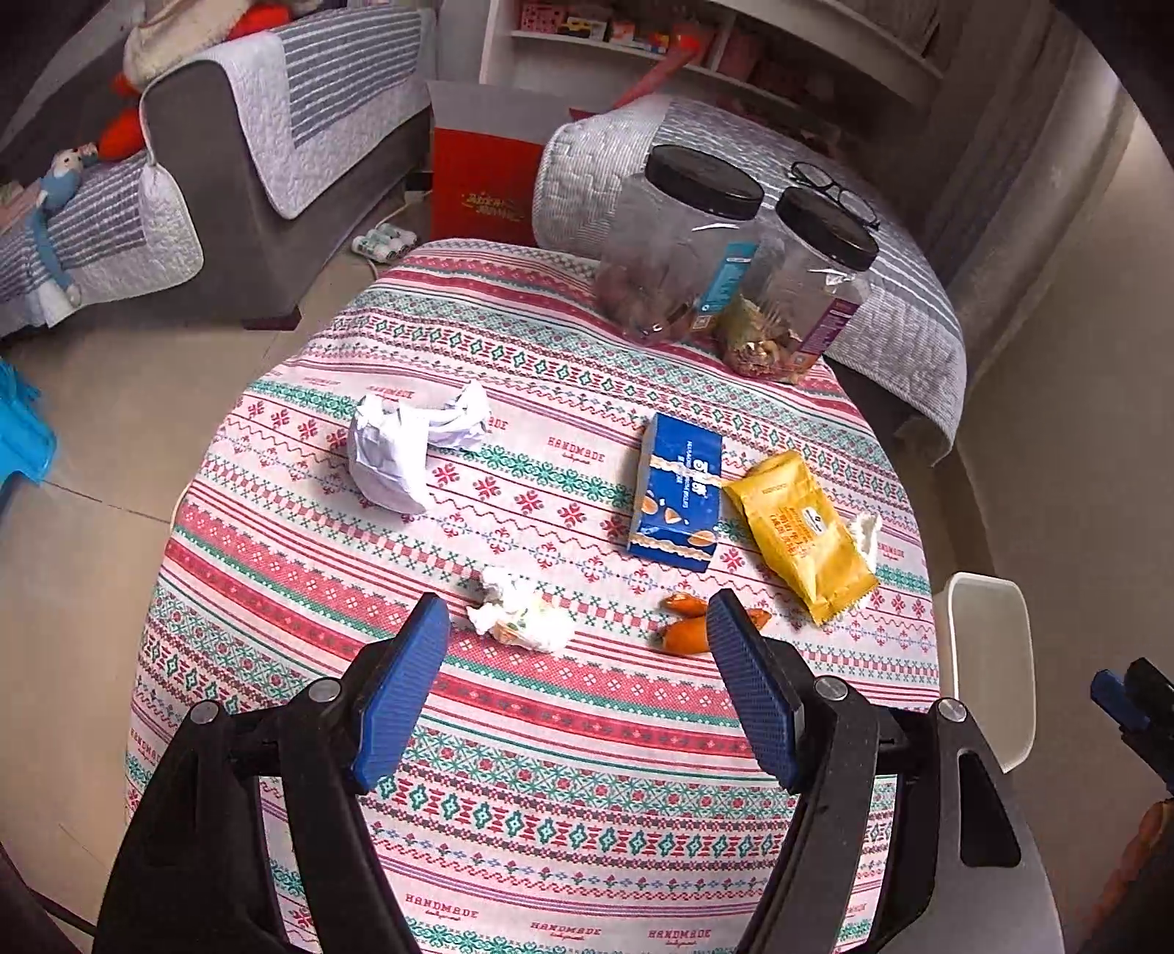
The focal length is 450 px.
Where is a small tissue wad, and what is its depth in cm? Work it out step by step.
Pixel: (525, 617)
Edges: (483, 598), (573, 633)
Size in pixels = √((573 - 483)² + (633 - 598)²) = 97 px
Actual size ≈ 5.2 cm
Distance = focal length × actual size / size in pixels = 450 × 5.2 / 97 = 24.1 cm
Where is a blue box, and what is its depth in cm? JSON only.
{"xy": [679, 492], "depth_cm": 28.7}
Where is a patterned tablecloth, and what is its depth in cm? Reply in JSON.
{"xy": [558, 734], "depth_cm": 22.2}
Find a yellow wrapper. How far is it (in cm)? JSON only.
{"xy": [800, 536], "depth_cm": 28.5}
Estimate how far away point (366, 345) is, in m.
0.320
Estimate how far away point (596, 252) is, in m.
0.425
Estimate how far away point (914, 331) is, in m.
0.383
